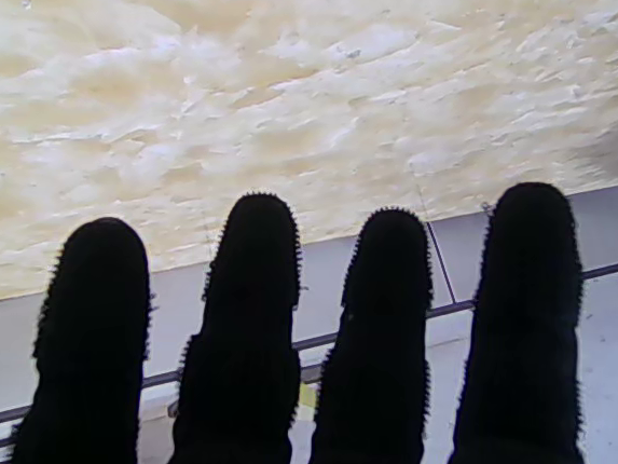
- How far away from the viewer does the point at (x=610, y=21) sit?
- Roughly 30.3 centimetres from the viewpoint.
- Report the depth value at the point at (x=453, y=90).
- It's roughly 34.1 centimetres from the lens.
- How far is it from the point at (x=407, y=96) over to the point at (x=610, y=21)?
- They're about 11.5 centimetres apart.
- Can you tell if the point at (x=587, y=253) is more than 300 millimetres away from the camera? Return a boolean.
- True
